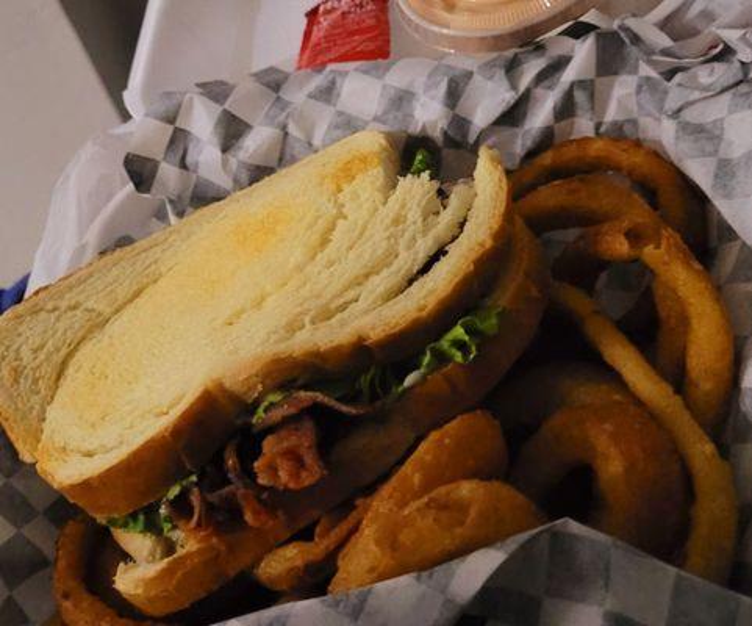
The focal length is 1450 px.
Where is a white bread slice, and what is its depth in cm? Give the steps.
Position in the image: (358, 446)
Edge pixels: (143, 612), (546, 293)
Size in the image = sqrt((546 - 143)**2 + (612 - 293)**2) = 514 px
True size ~ 12.6 cm
Depth = focal length * true size / size in the image = 1450 * 12.6 / 514 = 35.5 cm
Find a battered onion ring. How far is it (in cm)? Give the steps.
Position in the image: (683, 434)
Edge pixels: (562, 284), (727, 575)
Size in the image = sqrt((727 - 562)**2 + (575 - 284)**2) = 335 px
True size ~ 7.8 cm
Depth = focal length * true size / size in the image = 1450 * 7.8 / 335 = 33.8 cm
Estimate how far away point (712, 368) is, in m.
0.351
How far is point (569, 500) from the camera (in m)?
0.359
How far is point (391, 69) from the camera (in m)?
0.436
